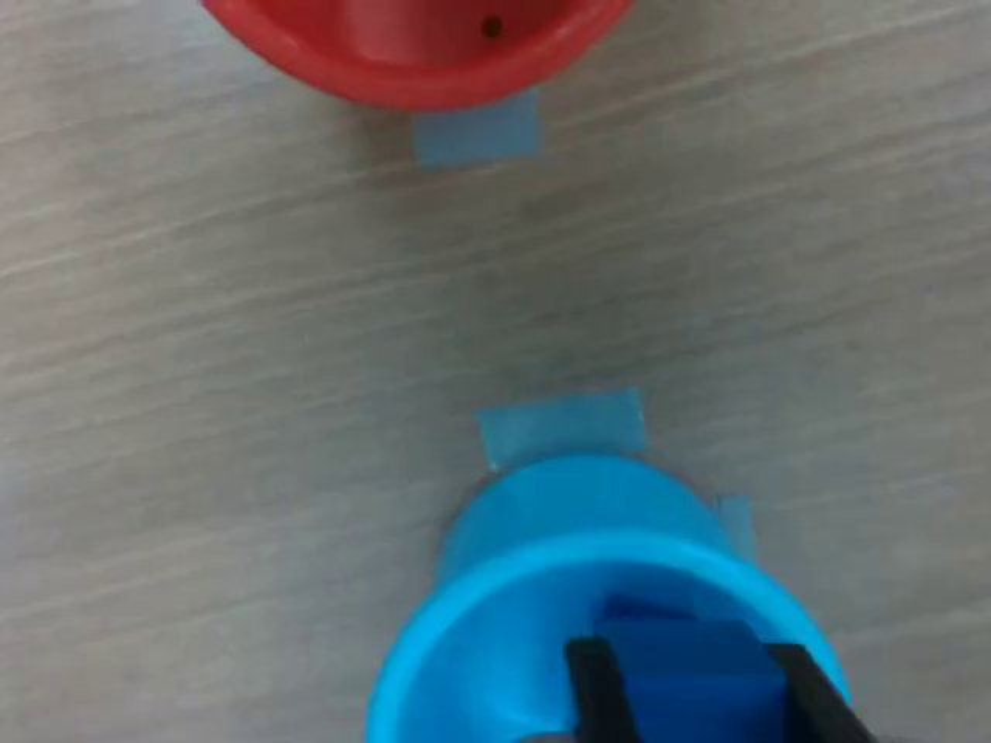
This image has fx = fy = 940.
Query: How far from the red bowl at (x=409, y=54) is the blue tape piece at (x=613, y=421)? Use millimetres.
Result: 108
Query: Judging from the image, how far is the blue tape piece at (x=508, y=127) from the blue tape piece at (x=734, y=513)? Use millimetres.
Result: 120
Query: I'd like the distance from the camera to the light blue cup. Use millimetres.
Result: 186
